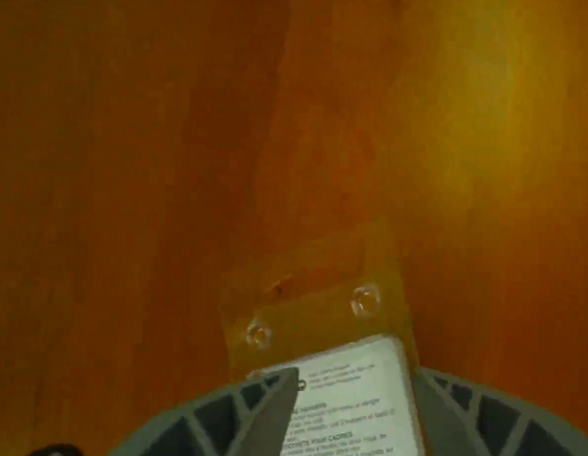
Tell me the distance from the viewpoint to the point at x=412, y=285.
Approx. 16.7 centimetres.
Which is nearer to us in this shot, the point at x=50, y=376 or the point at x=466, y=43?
The point at x=466, y=43.
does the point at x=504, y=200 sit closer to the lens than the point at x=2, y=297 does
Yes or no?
Yes.
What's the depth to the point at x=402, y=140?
Approx. 18.5 centimetres.
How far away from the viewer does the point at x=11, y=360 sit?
Approx. 23.4 centimetres.
